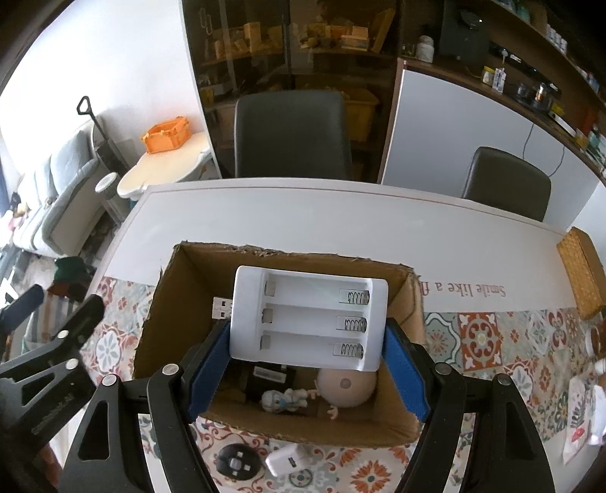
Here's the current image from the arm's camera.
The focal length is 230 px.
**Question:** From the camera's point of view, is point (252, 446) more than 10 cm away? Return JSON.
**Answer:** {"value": true}

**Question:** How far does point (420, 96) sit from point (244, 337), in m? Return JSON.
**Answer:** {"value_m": 0.92}

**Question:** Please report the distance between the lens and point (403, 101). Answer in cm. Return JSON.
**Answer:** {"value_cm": 65}

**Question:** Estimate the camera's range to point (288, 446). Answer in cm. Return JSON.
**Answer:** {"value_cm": 21}

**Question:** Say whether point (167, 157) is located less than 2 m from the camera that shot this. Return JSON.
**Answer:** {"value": true}

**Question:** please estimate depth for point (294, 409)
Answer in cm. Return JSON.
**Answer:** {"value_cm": 23}

